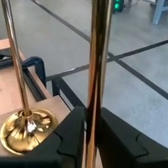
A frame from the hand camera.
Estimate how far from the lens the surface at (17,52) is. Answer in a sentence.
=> The camera sees the surface at (17,52) at a depth of 0.16m.
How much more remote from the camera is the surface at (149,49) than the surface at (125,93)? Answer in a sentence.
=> The depth of the surface at (149,49) exceeds that of the surface at (125,93) by 0.66m.
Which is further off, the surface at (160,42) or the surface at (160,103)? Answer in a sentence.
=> Comparing how far the surface at (160,42) and the surface at (160,103) are from the camera, the farther is the surface at (160,42).
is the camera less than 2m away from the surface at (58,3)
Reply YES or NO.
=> NO.
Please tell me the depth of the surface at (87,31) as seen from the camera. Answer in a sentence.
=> The photo places the surface at (87,31) at a depth of 2.80m.
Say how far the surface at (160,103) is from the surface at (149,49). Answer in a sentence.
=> As the crow flies, the surface at (160,103) to the surface at (149,49) is 0.96m.
